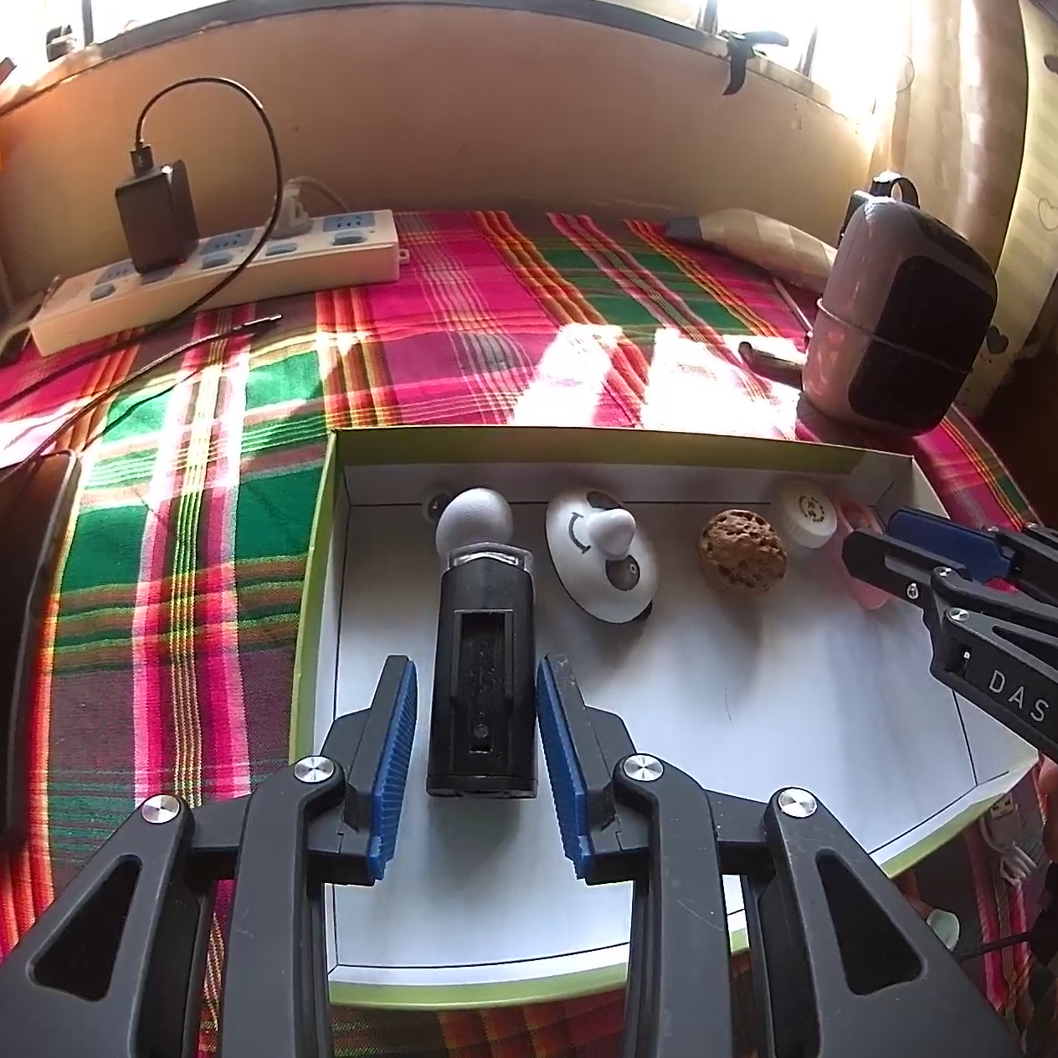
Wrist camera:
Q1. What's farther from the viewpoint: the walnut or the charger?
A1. the charger

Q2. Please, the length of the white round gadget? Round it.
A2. 4 cm

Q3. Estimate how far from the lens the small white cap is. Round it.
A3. 16 cm

